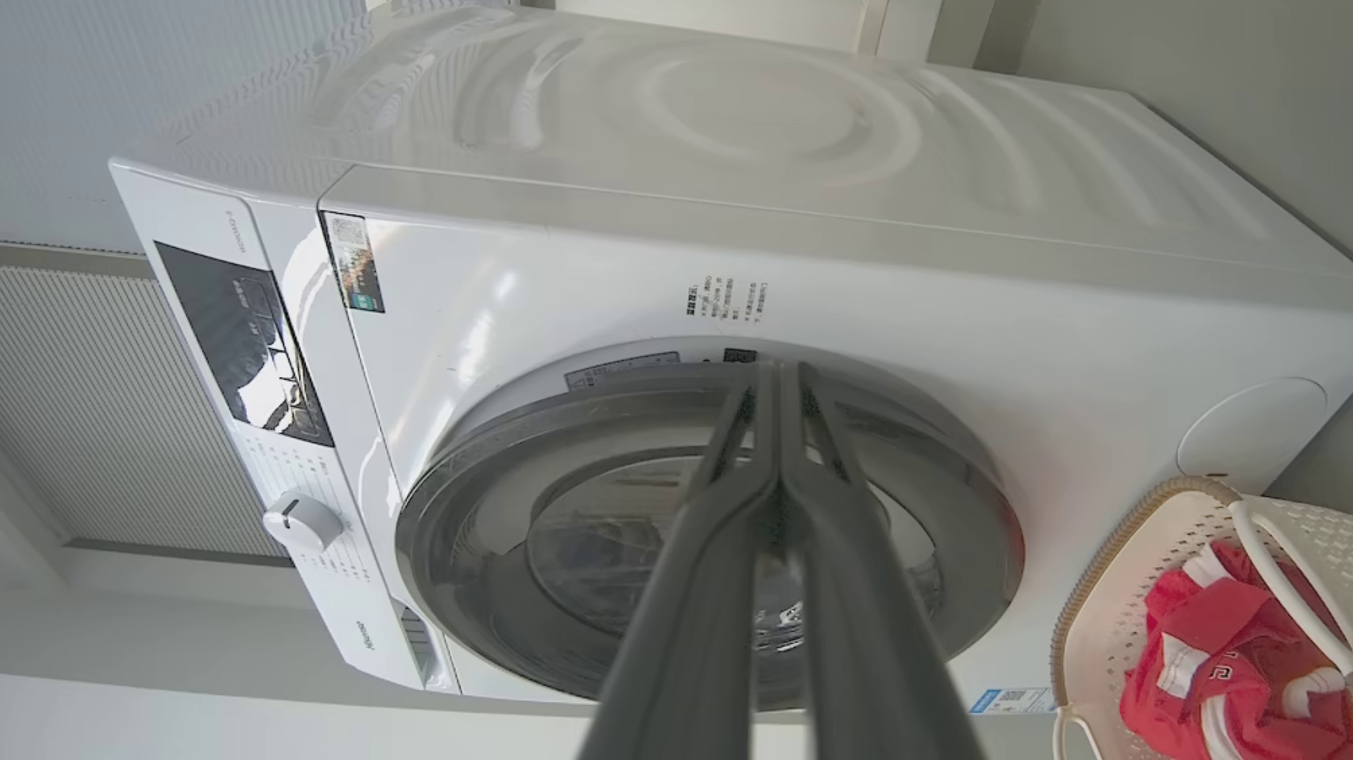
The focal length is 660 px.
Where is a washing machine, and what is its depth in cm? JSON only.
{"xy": [522, 212], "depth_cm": 38.1}
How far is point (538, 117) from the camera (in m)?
0.482
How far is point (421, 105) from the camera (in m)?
0.478
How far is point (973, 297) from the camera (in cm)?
39.8
